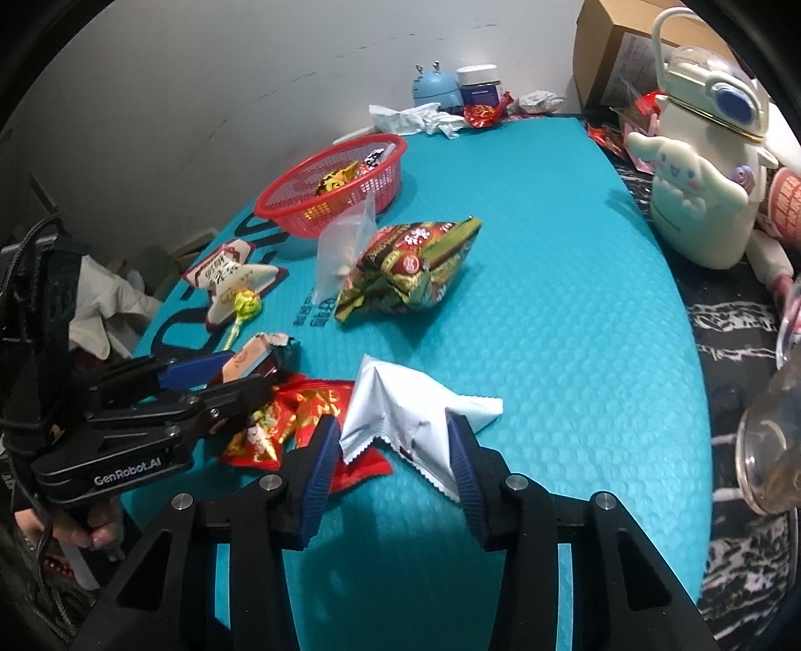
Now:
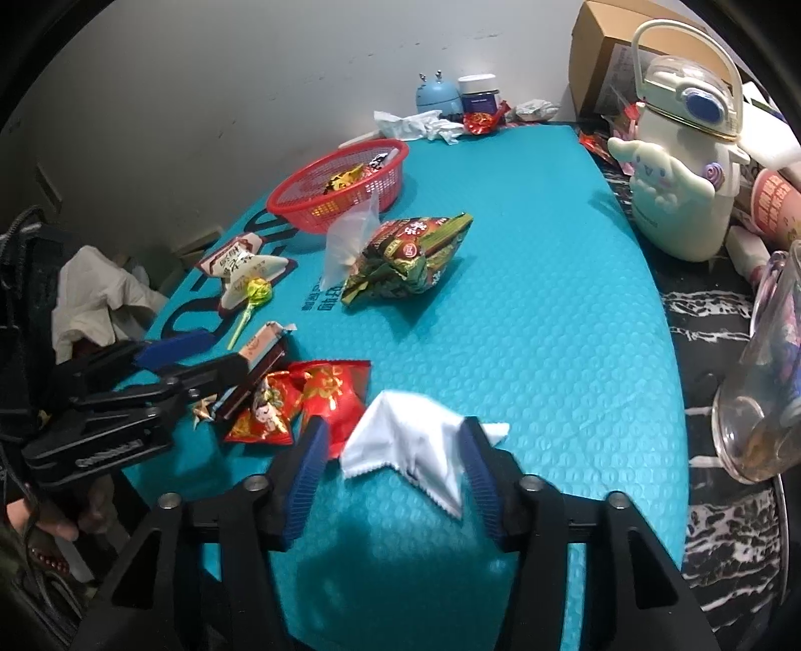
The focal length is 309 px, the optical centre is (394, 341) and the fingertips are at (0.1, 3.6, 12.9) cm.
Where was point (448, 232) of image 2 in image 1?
[455, 240]
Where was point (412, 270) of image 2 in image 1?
[415, 289]
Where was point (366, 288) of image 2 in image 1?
[362, 304]
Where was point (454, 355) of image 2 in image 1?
[463, 383]
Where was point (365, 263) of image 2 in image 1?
[360, 277]
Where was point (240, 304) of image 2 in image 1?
[227, 318]
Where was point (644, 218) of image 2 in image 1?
[666, 221]
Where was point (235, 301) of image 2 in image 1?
[222, 315]
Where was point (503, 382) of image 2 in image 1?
[520, 417]
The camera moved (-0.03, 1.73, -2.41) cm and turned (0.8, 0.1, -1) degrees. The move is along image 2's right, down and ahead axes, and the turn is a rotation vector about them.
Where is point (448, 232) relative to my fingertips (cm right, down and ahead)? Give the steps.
Match in image 1: (455, 240)
Lens distortion: too large to triangulate
Estimated depth ~ 19.1 cm
Right of the camera ~ 3.5 cm
Down from the camera ~ -7.1 cm
From the fingertips = (right, down, depth) - fingertips = (3.5, -7.1, 19.1) - (0.1, 3.6, 12.9) = (3.4, -10.7, 6.2) cm
Between the fingers? no
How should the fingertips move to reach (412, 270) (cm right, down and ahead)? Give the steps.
Match in image 1: (415, 289)
Lens distortion: small
Without the rotation = (415, 289) rotated by (-0.8, -0.1, 1) degrees = (415, 294)
Parallax in y = 294 - 270 = 24 px
Pixels from centre = 294 - 341 = -47 px
Depth = (focal length * move down - pixels from centre * move ahead) / parallax = (309 * 1.73 - (-47) * (-2.41)) / 24 = (534.57 - 113.27) / 24 = 421.3 / 24 = 17.6 cm
Right of the camera ~ 1.1 cm
Down from the camera ~ -4.2 cm
From the fingertips = (right, down, depth) - fingertips = (1.1, -4.2, 17.6) - (0.1, 3.6, 12.9) = (1.0, -7.8, 4.7) cm
Between the fingers? no
